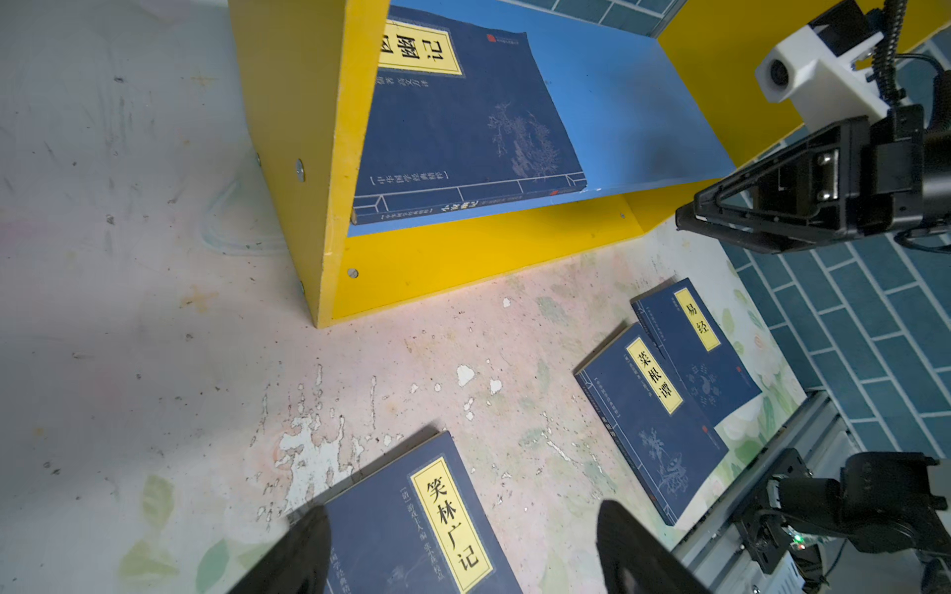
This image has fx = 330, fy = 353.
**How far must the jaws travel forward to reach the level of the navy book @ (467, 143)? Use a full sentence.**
Ignoring sideways offset, the navy book @ (467, 143) is ahead of the fingertips along the gripper's axis by 170 millimetres.

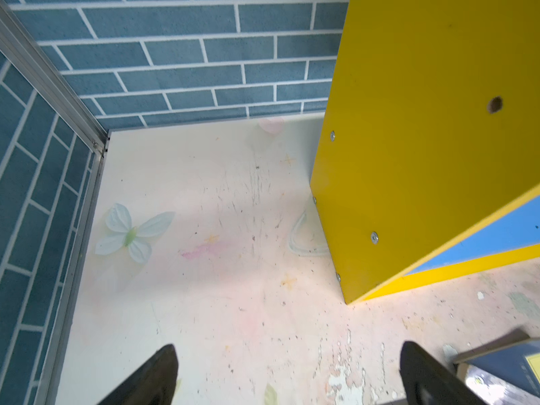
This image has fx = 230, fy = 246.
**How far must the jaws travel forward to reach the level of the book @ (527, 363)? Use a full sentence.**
Ignoring sideways offset, the book @ (527, 363) is ahead of the fingertips along the gripper's axis by 120 millimetres.

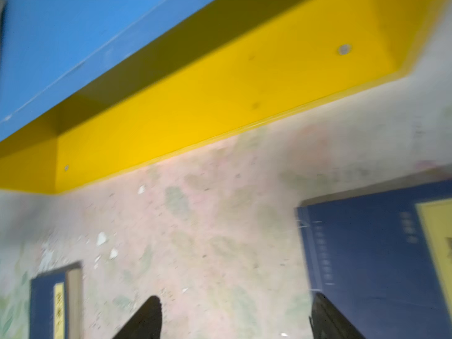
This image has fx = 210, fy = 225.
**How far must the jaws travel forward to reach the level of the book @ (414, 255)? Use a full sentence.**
Ignoring sideways offset, the book @ (414, 255) is ahead of the fingertips along the gripper's axis by 49 millimetres.

